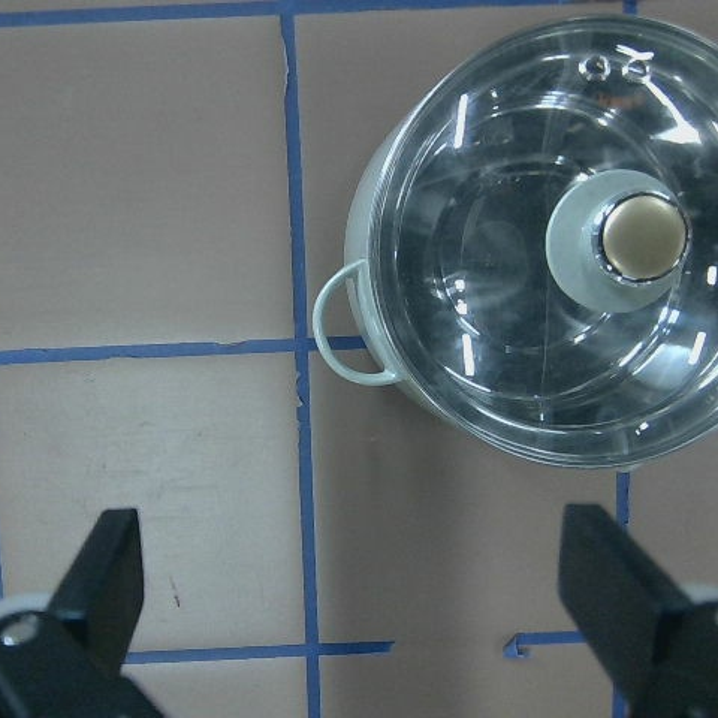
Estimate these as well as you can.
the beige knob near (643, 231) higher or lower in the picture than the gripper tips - Higher.
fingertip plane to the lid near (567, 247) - 19.5 centimetres.
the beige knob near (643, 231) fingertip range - 23.5 centimetres.
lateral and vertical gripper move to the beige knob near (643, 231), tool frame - Right 14.1 centimetres / up 6.1 centimetres.
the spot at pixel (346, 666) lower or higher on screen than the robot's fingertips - Lower.
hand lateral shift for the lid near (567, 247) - Right 11.3 centimetres.
